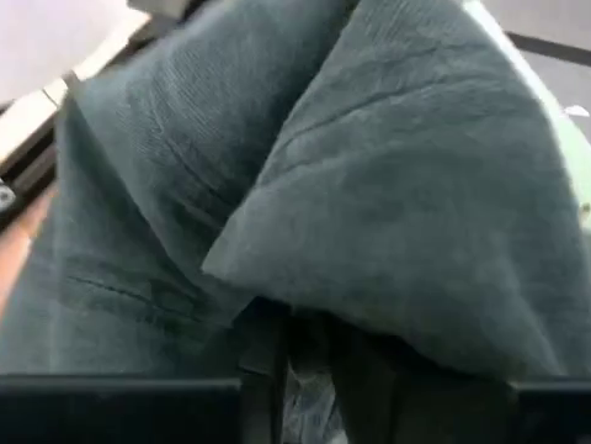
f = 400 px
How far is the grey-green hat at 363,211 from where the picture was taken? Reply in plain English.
Relative to the camera, the grey-green hat at 363,211 sits at a depth of 7.2 centimeters.
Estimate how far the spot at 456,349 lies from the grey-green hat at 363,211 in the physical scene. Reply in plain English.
The 3D distance between the grey-green hat at 363,211 and the spot at 456,349 comes to 2.8 centimeters.
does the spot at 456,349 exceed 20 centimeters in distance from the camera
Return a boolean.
False
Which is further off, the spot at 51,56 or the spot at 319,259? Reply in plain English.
Between the spot at 51,56 and the spot at 319,259, the more distant from the lens is the spot at 51,56.
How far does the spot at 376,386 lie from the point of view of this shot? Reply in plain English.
The camera is separated from the spot at 376,386 by 6.8 centimeters.
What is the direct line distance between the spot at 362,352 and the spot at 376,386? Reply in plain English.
As the crow flies, the spot at 362,352 to the spot at 376,386 is 0.7 centimeters.
